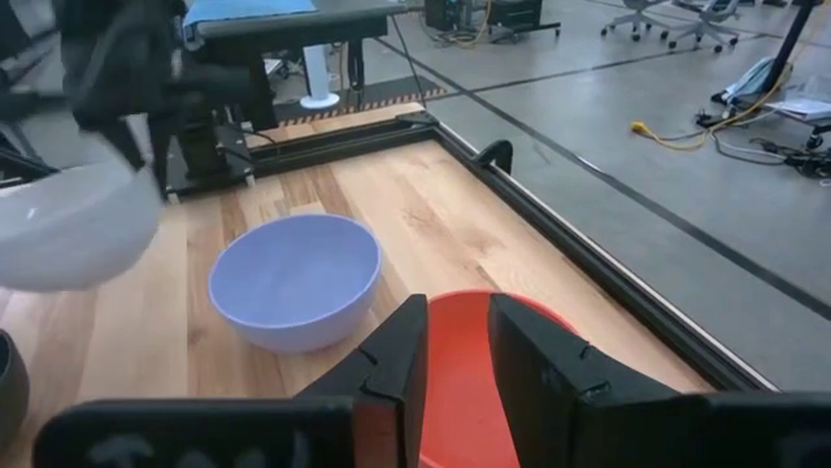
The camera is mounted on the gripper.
| axial distance tip to the lavender bowl near column 295, row 272 | 0.298m. |
| TCP correction for the red bowl near column 465, row 434 | 0.026m to the right, 0.199m down. |
| fingertips to the white bowl near column 79, row 219 along approach axis | 0.161m. |
| the red bowl near column 465, row 434 along-axis offset from the jaw tips | 0.151m. |
